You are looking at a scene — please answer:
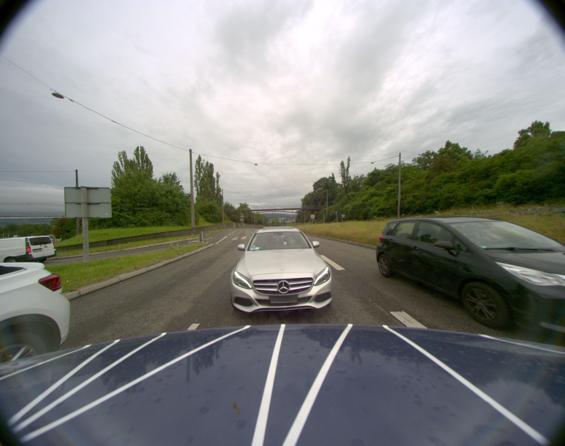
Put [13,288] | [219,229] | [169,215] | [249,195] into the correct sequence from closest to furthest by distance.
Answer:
[13,288] → [169,215] → [219,229] → [249,195]

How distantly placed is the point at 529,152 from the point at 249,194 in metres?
53.1

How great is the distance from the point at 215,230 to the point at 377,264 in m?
36.8

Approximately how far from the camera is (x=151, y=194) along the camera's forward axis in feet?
94.4

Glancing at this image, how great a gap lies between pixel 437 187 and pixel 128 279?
119 feet

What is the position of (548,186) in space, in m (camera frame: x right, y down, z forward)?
(22.90, -3.35, 17.16)

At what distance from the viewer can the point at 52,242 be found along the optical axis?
13834mm

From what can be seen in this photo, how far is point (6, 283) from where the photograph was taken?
2125mm

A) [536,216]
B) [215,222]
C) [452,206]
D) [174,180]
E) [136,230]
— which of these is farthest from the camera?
[215,222]

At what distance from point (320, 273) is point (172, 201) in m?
31.4

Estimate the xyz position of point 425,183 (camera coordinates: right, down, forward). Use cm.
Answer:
(2360, -701, 3310)

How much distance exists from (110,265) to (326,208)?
6598 cm

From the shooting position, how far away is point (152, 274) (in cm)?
702

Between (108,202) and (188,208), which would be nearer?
(108,202)

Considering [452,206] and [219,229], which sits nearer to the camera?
[452,206]

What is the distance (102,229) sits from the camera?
25.6 m

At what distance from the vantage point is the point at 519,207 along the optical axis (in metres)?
19.0

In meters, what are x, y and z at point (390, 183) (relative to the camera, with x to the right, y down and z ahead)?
(27.95, -10.77, 51.84)

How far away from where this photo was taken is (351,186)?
2819 inches

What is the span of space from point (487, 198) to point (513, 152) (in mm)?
7405

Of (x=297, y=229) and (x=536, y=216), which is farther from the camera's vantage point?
(x=297, y=229)

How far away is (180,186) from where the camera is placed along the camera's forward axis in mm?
33470

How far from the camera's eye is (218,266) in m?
8.12
